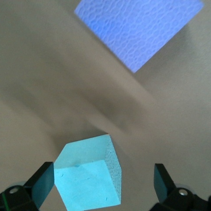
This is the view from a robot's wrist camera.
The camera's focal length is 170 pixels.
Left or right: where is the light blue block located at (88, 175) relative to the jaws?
left
